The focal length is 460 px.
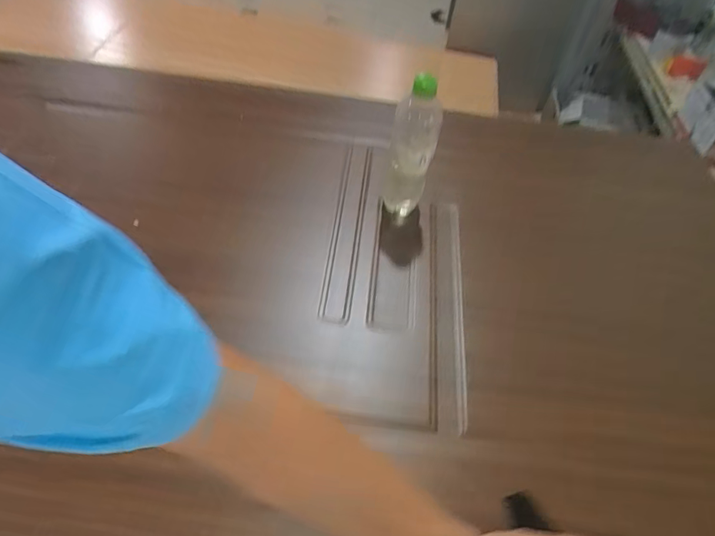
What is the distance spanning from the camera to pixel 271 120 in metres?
0.848

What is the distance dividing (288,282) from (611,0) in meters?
1.679

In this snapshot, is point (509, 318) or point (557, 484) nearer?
point (557, 484)

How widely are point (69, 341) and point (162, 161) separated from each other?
65.1 centimetres

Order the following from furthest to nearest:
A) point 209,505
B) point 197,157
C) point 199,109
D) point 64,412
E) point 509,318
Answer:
point 199,109
point 197,157
point 509,318
point 209,505
point 64,412

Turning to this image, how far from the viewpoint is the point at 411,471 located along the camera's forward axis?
49.9 cm

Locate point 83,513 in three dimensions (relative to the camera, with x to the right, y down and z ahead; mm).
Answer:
(-265, 238, 449)

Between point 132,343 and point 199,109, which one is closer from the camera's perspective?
point 132,343

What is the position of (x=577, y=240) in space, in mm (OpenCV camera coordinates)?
(351, -45, 741)

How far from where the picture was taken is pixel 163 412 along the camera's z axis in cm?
24.9

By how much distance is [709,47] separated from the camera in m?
1.590

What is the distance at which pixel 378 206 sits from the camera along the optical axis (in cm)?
73.1

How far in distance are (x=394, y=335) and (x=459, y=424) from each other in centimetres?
13.2

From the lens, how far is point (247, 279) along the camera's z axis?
2.068 feet

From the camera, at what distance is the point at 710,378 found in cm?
60.4

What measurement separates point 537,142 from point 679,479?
1.807 ft

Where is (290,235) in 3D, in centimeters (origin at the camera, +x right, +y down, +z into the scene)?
(-9.9, -4.7, 68.3)

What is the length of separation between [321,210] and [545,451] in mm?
449

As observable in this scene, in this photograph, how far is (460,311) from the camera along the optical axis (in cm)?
61.5

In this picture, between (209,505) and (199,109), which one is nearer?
(209,505)

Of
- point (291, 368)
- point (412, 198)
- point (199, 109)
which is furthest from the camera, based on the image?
point (199, 109)

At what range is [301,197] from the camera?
2.418 feet

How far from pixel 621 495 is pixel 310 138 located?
2.222ft
